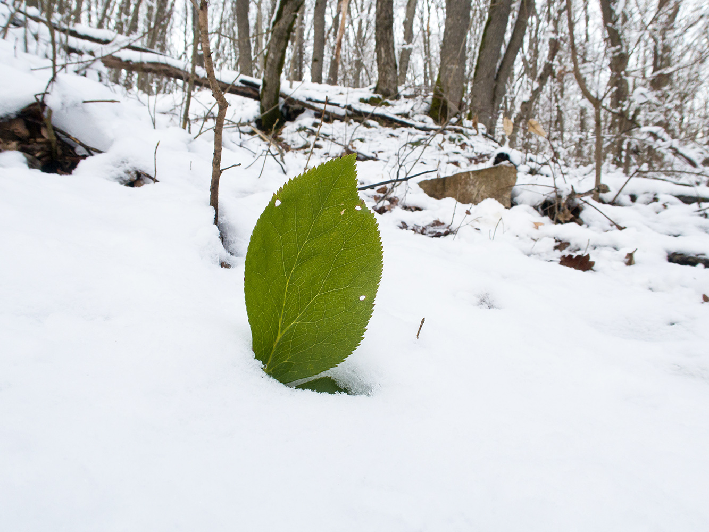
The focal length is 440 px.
Where along the depth axis is the fallen log @ [176, 75], counting from the camera (feet)? Just the number. 12.5
Please compare point [623, 27] and point [355, 246] and say which is nearer to the camera. point [355, 246]
How far is the fallen log @ [176, 75] located from point [434, 107] (feet)? Just the number. 8.7
Straight-line distance, point [565, 198] to point [623, 27] (feet)? Just the number. 11.2
What's the distance from my viewpoint to point [565, 198] (feet)? Just the number. 8.1
Looking at this photo, what's the depth of point [434, 107] (feet)? Just the number. 16.1
